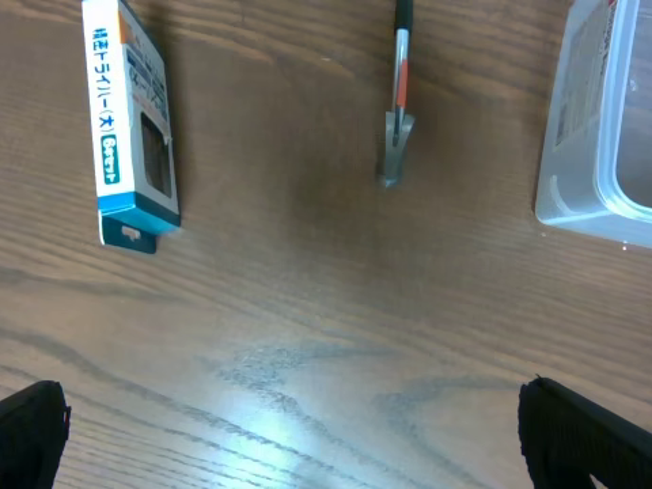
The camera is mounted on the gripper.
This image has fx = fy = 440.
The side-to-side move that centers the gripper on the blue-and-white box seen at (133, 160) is 0.091 m left.
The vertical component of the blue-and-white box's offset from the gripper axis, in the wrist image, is 0.008 m up.
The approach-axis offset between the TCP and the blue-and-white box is 0.163 m.
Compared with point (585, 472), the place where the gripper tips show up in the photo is higher.
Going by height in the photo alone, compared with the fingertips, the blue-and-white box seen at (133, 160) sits higher.
